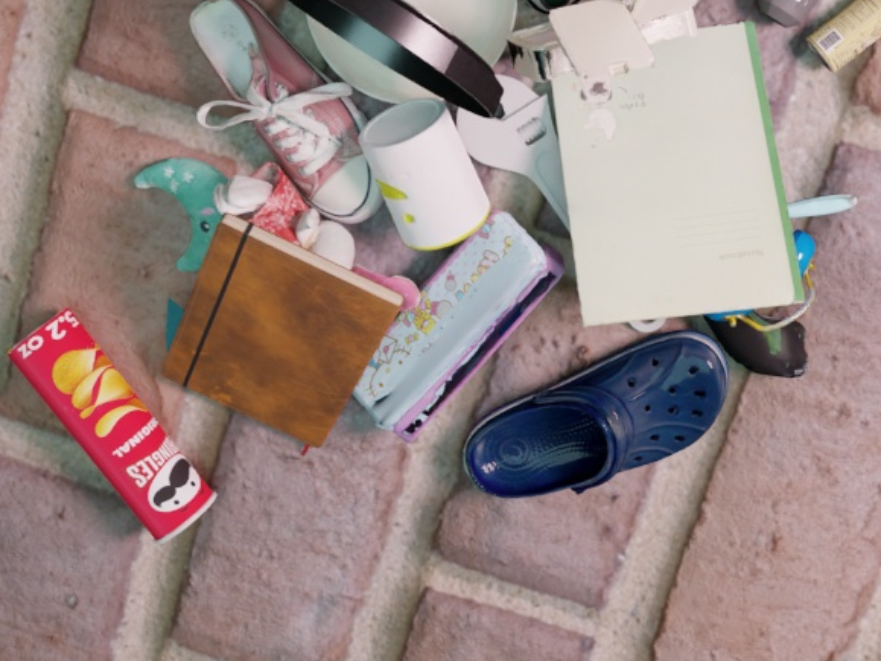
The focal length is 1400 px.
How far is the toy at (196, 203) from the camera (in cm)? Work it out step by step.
Edges: (182, 157), (183, 272)
Physical size across the line of sight ≈ 10.3 cm
Size in the image = √((183 - 182)² + (272 - 157)²) = 115 px
Depth = focal length · physical size / size in the image = 1400 · 10.3 / 115 = 125.4 cm
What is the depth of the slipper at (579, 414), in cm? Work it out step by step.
Edges: (470, 478), (728, 364)
Physical size across the line of sight ≈ 24.8 cm
Size in the image = √((728 - 470)² + (478 - 364)²) = 282 px
Depth = focal length · physical size / size in the image = 1400 · 24.8 / 282 = 123.1 cm
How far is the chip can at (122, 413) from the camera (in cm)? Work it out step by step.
Edges: (35, 328), (190, 525)
Physical size across the line of sight ≈ 22.7 cm
Size in the image = √((190 - 35)² + (525 - 328)²) = 251 px
Depth = focal length · physical size / size in the image = 1400 · 22.7 / 251 = 126.6 cm
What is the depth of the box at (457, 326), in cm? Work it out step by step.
Edges: (536, 238), (371, 418)
Physical size across the line of sight ≈ 21.3 cm
Size in the image = √((536 - 371)² + (418 - 238)²) = 244 px
Depth = focal length · physical size / size in the image = 1400 · 21.3 / 244 = 122.2 cm
